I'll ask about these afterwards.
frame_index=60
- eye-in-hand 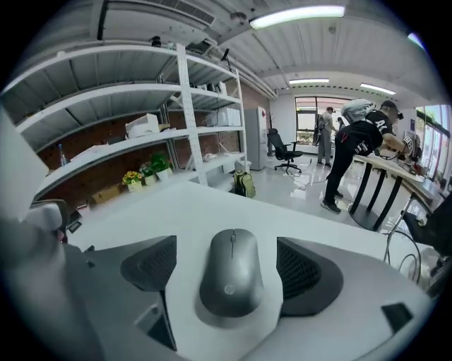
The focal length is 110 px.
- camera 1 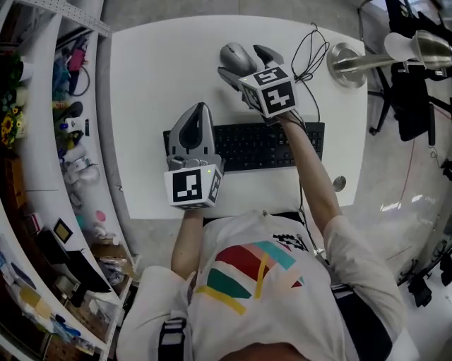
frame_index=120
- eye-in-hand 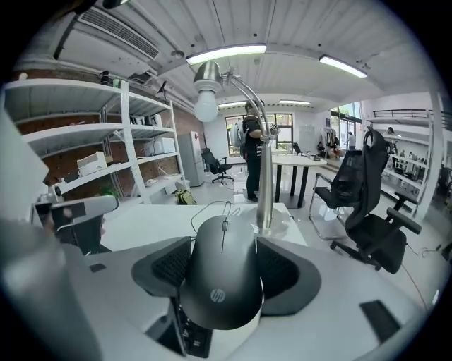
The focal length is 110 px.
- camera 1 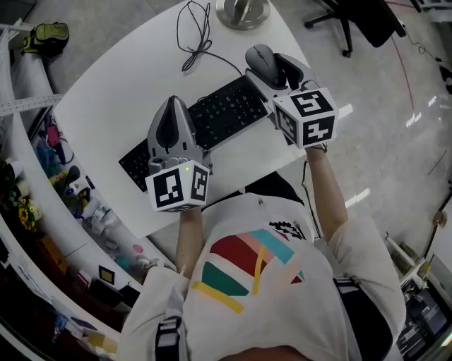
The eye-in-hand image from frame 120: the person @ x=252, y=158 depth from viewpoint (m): 1.52
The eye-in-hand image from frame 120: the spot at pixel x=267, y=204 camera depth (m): 0.25
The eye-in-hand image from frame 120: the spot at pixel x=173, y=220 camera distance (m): 0.37
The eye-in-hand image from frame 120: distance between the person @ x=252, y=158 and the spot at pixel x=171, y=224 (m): 1.41
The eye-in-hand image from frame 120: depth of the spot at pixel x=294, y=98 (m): 2.74
